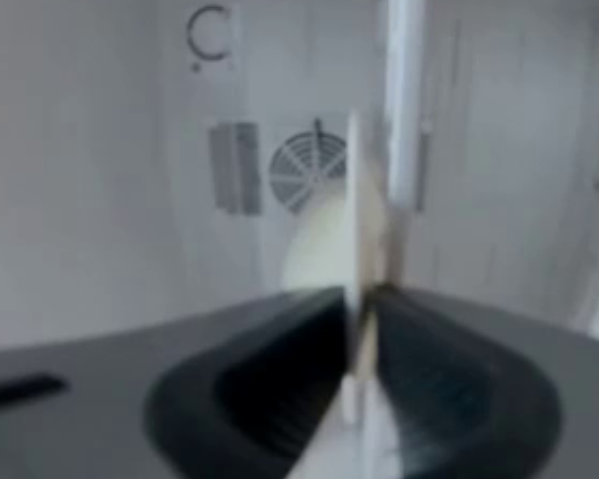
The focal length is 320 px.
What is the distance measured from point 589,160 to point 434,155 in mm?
144

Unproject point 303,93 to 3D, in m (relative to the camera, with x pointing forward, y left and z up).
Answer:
(0.235, -0.001, 0.113)

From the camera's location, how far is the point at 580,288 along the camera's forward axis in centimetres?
24.0

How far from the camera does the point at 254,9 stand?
206mm

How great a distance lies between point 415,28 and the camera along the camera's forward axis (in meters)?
0.080

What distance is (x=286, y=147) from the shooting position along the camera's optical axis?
258mm

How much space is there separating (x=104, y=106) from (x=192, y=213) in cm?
13.4

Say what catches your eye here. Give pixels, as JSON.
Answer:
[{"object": "plate", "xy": [357, 280]}]

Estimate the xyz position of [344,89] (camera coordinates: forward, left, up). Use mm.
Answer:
(228, -33, 114)

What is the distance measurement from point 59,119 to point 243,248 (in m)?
0.194

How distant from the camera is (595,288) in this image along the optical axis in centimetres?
21.9

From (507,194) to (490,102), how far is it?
0.088 metres

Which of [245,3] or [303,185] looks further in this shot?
[303,185]

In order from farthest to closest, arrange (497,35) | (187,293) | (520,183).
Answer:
1. (187,293)
2. (520,183)
3. (497,35)

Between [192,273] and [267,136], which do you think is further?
[192,273]

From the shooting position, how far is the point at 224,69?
23.6 cm

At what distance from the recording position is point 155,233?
0.903 feet

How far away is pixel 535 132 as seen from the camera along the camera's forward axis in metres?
0.215
